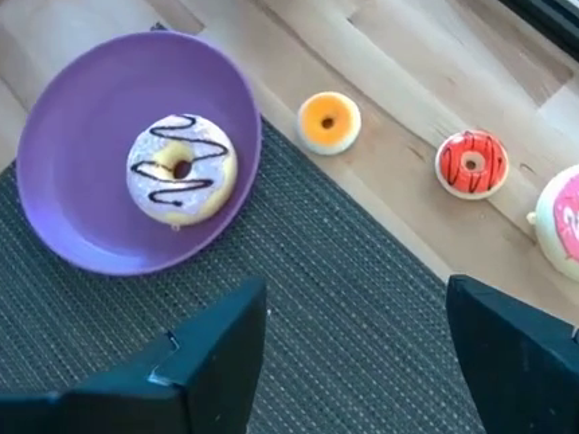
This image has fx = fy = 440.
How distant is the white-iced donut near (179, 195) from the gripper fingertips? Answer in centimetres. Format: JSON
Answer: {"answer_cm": 23.4}
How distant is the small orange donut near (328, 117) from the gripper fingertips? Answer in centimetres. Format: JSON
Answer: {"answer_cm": 24.7}
